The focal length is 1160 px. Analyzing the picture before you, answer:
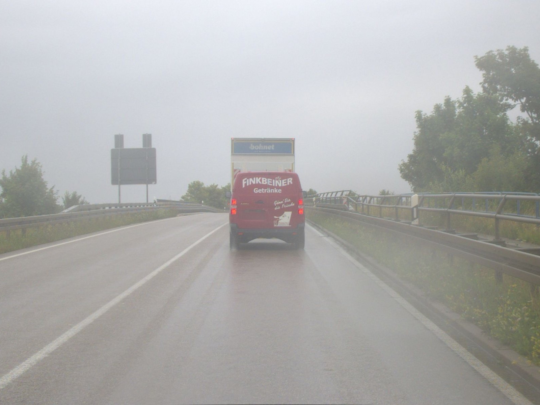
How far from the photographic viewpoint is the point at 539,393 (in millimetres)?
8433

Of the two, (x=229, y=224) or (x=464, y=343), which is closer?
(x=464, y=343)

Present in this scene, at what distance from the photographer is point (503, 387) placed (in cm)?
875

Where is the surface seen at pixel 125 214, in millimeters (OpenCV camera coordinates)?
(-6344, 516, 50748)

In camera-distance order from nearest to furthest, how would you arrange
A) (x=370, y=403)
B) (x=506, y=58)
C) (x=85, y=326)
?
(x=370, y=403) → (x=85, y=326) → (x=506, y=58)

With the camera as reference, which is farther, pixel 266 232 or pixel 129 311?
pixel 266 232

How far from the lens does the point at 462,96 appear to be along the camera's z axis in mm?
61890

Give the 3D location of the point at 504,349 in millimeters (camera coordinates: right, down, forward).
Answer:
(2081, 1298, 10259)

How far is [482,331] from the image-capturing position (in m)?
11.6

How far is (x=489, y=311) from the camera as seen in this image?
37.6 ft

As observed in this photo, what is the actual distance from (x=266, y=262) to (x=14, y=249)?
584 centimetres

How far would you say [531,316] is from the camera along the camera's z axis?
10552mm

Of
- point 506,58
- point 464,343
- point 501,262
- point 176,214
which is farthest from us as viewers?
point 176,214

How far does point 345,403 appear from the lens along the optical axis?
8.09 m

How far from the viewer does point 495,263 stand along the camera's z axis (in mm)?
14014

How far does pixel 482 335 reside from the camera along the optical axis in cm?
1144

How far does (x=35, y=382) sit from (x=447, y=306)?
6.19 metres

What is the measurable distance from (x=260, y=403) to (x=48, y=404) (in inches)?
57.8

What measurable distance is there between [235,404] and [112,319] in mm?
5232

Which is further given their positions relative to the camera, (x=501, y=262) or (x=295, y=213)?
(x=295, y=213)

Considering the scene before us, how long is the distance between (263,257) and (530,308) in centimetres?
1396

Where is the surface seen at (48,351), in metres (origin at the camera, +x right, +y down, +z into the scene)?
(-2.02, 1.35, 10.54)

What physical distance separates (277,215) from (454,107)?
3665 centimetres
